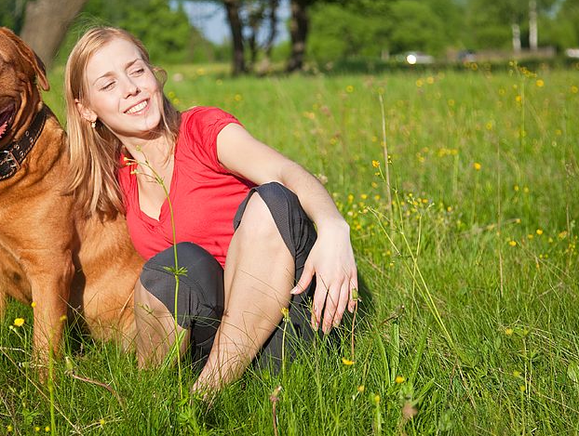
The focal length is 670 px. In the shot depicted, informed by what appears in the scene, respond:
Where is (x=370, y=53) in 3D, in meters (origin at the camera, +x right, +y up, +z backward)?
(9.22, 19.00, -78.26)

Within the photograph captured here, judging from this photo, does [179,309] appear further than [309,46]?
No

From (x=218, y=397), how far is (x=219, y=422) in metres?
0.09

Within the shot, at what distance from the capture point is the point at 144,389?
2061mm

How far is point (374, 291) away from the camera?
3.05 meters

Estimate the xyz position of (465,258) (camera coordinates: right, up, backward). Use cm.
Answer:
(89, -21, -345)

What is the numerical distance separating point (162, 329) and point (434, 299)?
3.75 ft

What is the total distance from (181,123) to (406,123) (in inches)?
150

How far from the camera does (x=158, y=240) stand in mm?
2764

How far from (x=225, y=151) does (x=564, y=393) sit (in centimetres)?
149

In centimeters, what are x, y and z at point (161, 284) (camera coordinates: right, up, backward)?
(-46, -24, -237)

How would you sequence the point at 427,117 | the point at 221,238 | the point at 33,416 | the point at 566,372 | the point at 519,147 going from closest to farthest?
the point at 33,416 < the point at 566,372 < the point at 221,238 < the point at 519,147 < the point at 427,117

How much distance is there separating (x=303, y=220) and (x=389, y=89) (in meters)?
6.65

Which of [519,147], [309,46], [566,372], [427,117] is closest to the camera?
[566,372]

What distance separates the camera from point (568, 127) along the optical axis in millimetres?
5762

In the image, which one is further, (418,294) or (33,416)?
(418,294)

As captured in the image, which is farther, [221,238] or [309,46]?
[309,46]

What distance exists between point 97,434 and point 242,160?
1.17 meters

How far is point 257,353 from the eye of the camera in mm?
2442

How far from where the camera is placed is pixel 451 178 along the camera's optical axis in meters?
4.62

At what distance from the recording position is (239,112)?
7.68m

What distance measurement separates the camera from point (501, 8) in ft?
207

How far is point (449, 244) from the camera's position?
365 cm
